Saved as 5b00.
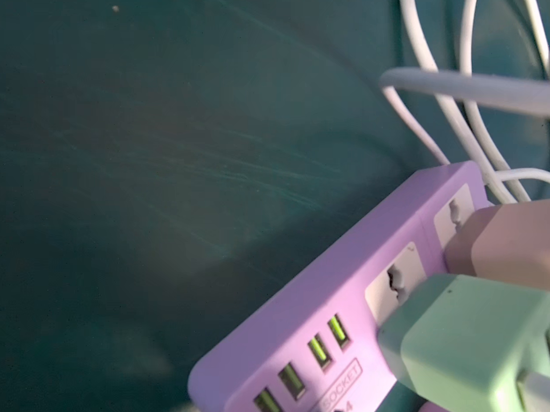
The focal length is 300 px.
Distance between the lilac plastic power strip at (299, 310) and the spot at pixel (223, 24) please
Approx. 9.6 cm.

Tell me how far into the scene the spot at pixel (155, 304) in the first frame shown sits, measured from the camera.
Approx. 10.0 cm.

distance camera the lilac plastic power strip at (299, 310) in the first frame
Approx. 9.9 cm.

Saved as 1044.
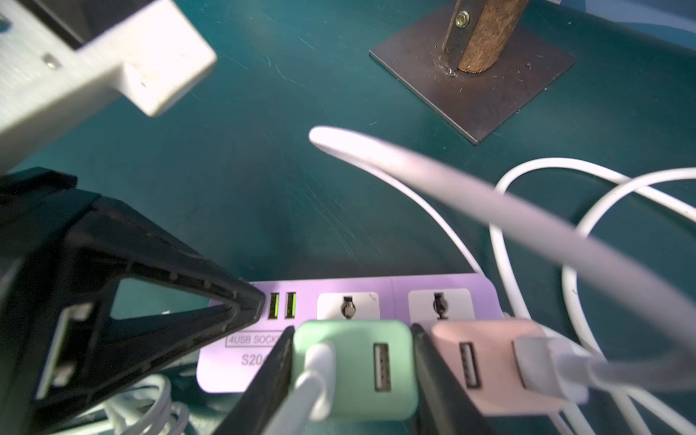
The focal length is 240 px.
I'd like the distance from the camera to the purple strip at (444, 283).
Approx. 14.0 cm.

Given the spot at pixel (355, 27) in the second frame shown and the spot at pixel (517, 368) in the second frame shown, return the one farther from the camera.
The spot at pixel (355, 27) in the second frame shown.

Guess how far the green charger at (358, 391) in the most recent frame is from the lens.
Approx. 8.0 cm.

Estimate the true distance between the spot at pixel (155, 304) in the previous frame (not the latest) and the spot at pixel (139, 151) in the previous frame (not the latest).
Approx. 4.4 cm.

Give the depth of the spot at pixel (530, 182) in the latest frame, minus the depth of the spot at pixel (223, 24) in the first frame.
7.9 cm.

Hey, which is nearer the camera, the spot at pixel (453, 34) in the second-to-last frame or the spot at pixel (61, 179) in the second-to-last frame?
The spot at pixel (61, 179) in the second-to-last frame.

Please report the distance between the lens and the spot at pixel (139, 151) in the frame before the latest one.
Approx. 10.2 cm.

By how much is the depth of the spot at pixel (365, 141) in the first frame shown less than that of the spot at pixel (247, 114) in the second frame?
9.5 cm.

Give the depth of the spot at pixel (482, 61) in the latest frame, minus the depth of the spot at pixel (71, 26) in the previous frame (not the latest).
12.3 cm.

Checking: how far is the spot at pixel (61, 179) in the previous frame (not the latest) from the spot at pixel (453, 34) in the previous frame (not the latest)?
Approx. 20.9 cm.

